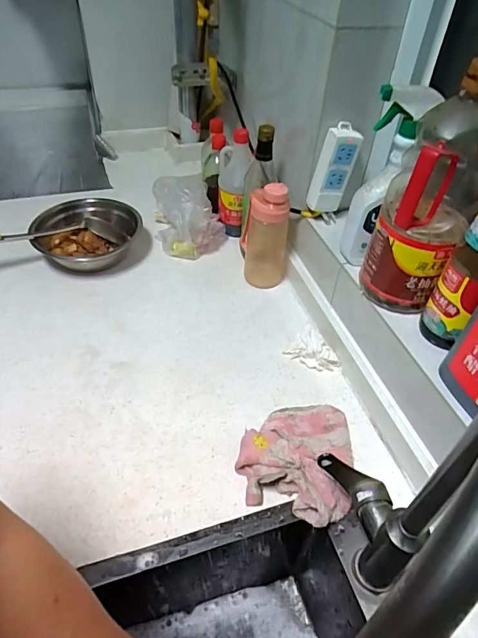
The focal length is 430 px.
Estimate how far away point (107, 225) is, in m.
0.830
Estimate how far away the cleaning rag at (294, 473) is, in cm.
56.3
